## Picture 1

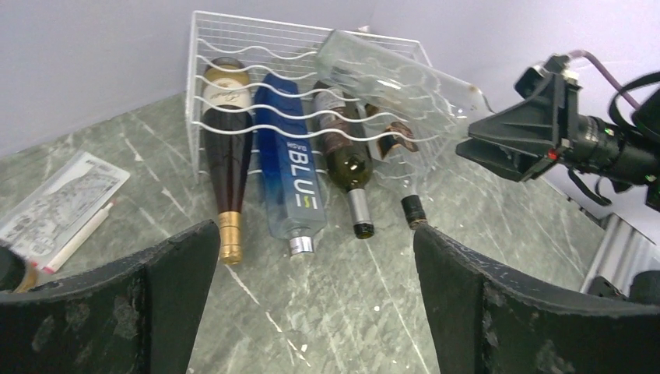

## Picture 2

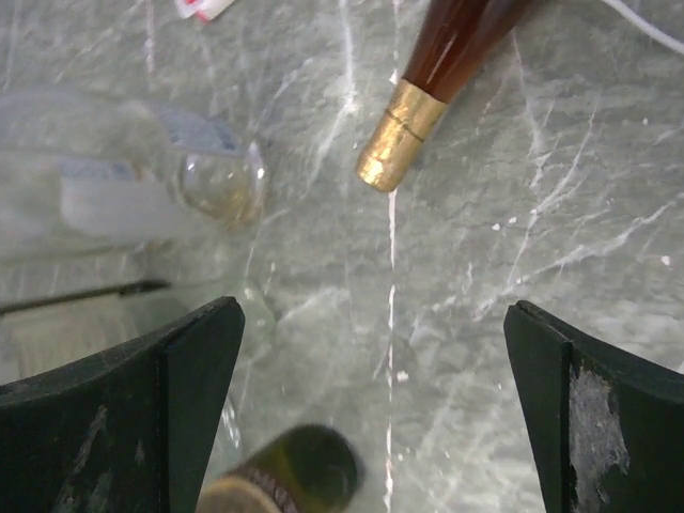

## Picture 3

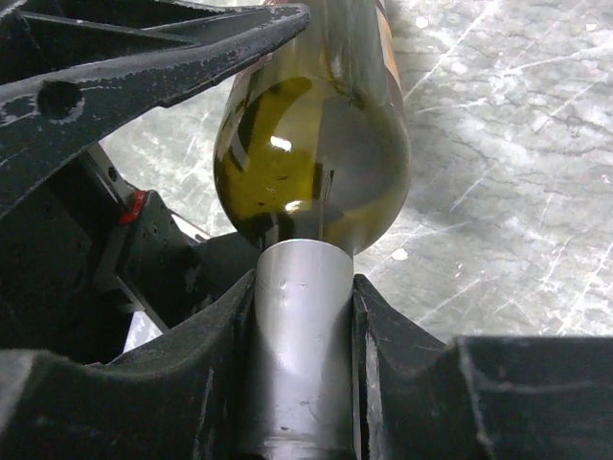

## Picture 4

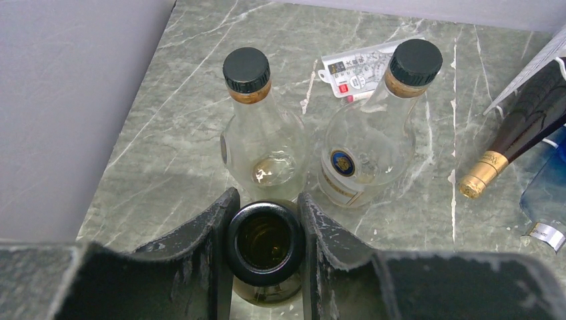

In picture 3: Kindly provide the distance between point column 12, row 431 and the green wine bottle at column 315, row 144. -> 0.092 m
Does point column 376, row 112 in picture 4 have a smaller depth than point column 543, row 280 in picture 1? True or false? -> true
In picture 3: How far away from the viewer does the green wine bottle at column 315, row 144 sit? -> 0.113 m
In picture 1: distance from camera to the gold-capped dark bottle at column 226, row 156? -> 0.463 m
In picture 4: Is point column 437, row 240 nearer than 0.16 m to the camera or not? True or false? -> false
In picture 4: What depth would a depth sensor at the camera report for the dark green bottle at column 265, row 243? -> 0.125 m
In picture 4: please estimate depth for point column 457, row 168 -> 0.403 m
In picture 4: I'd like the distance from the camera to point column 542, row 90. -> 0.369 m
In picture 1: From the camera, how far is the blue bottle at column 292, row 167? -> 0.458 m
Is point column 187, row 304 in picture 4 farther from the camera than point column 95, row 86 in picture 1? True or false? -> false
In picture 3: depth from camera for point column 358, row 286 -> 0.123 m
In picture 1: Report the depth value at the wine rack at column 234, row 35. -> 0.500 m
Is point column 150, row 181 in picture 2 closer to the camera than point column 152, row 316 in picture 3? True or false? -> false
